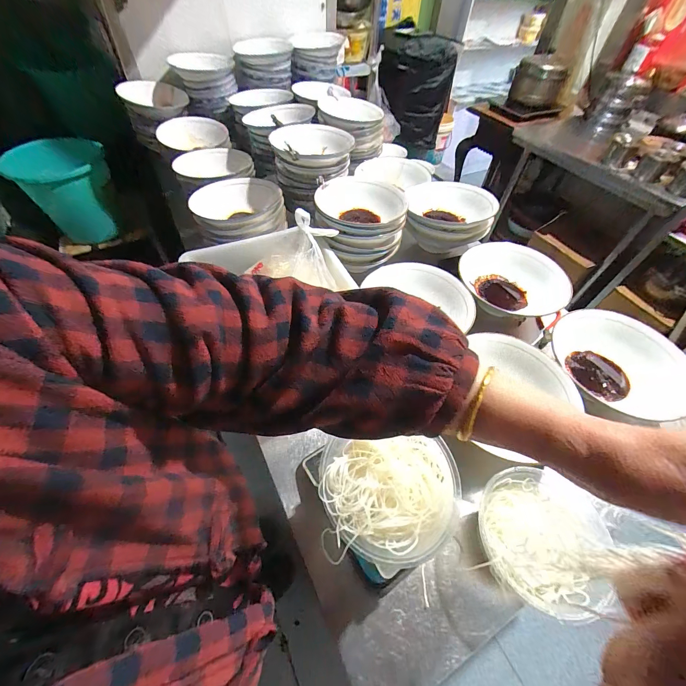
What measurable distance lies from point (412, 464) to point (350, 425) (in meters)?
0.213

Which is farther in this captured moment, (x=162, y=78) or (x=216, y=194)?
(x=162, y=78)

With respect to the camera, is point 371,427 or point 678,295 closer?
point 371,427

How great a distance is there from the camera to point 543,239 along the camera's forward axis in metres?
1.607

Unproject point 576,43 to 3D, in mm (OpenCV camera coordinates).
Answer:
(1109, -1423, 1475)

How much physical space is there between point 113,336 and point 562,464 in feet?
0.891

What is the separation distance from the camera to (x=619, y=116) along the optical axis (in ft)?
4.528

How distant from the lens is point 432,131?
7.237ft

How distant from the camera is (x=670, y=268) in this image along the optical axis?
1.234 metres

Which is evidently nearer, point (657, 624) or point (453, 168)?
point (657, 624)

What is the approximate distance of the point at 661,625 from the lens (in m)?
0.178

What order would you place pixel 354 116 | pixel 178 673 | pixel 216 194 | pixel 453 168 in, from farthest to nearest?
1. pixel 453 168
2. pixel 354 116
3. pixel 216 194
4. pixel 178 673

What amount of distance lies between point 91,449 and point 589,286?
1.837 metres

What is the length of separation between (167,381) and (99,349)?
0.039m

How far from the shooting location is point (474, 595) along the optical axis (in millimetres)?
449

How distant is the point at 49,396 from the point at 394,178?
1120 mm

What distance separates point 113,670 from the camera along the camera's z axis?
15.0 cm

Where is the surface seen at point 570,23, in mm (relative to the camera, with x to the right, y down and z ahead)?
(1075, -1505, 1466)

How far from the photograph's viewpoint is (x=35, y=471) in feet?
0.469

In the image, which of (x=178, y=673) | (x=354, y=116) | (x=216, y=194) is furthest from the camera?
(x=354, y=116)

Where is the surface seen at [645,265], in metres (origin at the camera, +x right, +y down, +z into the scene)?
(1.233, -0.314, 1.267)

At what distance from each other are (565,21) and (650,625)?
230.1cm

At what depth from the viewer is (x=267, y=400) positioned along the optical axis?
0.229 metres
